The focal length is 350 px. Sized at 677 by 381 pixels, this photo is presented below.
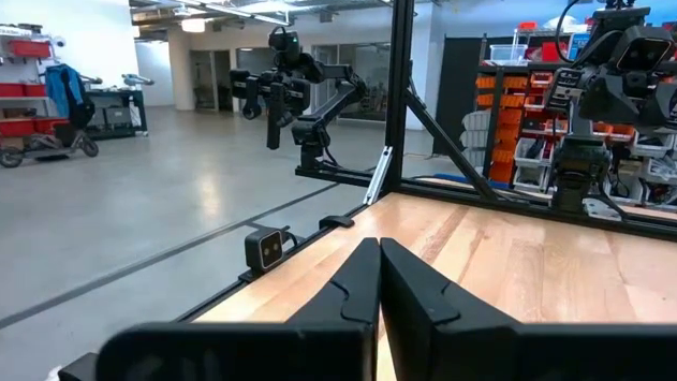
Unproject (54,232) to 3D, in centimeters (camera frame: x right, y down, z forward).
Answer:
(-210.7, 31.0, 256.2)

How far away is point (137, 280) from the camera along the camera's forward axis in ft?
6.534

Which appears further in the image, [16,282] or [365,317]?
[16,282]

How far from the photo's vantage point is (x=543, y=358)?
35 millimetres

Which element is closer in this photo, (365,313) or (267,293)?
(365,313)

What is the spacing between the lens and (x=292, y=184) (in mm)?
3808

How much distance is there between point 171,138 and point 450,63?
168.87 inches

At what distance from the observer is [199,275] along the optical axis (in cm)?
204.6

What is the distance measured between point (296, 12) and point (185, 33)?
6.057 ft

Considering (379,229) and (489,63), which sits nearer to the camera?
(379,229)

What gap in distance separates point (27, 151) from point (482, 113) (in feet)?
16.738

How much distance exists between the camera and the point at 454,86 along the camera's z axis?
180.18 inches

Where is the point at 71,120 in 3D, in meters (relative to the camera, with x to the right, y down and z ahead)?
(-3.396, -0.887, 4.399)

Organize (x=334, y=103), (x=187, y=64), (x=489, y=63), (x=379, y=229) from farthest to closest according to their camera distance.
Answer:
(x=187, y=64)
(x=489, y=63)
(x=334, y=103)
(x=379, y=229)

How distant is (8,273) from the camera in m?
2.044

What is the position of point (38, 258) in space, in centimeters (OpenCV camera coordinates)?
(-191.8, 43.2, 220.9)

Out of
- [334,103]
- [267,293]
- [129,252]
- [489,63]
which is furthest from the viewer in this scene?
[489,63]

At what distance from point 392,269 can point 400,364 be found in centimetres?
2.2

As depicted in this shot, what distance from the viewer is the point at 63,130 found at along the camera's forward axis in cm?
438.0

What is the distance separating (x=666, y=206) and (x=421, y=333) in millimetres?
2499

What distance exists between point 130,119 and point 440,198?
569.4 cm

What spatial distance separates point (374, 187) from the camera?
0.763m

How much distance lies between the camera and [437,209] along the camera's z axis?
2.363 feet
